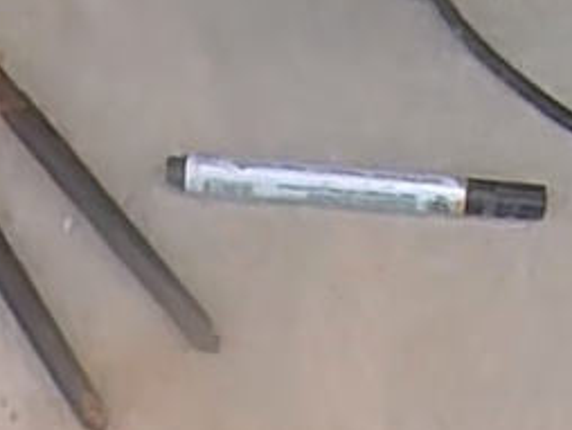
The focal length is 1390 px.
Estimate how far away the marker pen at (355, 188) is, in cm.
53.1
